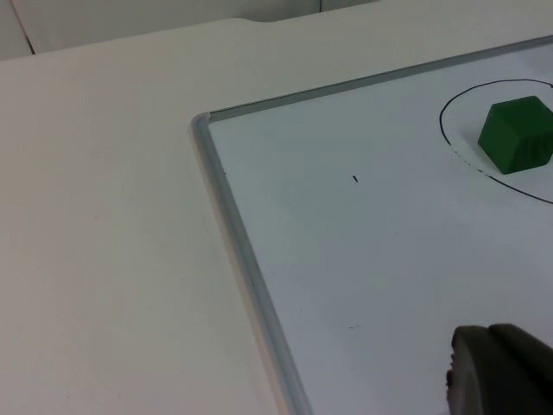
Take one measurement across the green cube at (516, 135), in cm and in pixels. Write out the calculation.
Physical span: about 6.8 cm
Edges: (509, 100), (524, 169)
Apparent span = sqrt((524 - 509)^2 + (169 - 100)^2) = 71 px
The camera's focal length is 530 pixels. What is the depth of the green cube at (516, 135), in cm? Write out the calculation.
Distance from the camera = focal length * physical span / apparent span = 530 * 6.8 / 71 = 50.8 cm
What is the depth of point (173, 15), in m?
0.726
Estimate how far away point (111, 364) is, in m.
0.401
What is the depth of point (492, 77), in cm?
62.3
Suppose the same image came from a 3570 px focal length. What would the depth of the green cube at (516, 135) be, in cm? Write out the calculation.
Distance from the camera = focal length * physical span / apparent span = 3570 * 6.8 / 71 = 341.9 cm
